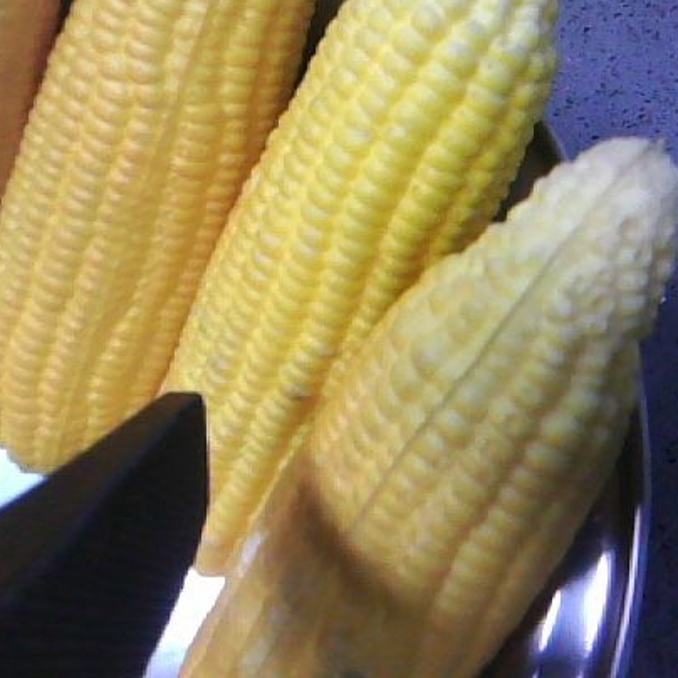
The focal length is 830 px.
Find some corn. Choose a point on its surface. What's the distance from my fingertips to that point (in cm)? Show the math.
Where the fingertips would meet: pixel (463, 458), depth ≈ 12.0 cm
Corn: pixel (479, 427), depth ≈ 11.3 cm
Ahead = object depth - fingertip depth = 11.3 - 12.0 = -0.7 cm
Right of the fingertips ≈ 0.2 cm
Down from the fingertips ≈ -0.6 cm
Straight-line distance = √(ahead² + right² + down²) = √((-0.7)² + 0.2² + (-0.6)²) = 0.9 cm
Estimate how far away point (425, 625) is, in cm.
12.6
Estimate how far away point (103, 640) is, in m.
0.081
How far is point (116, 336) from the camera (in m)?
0.182
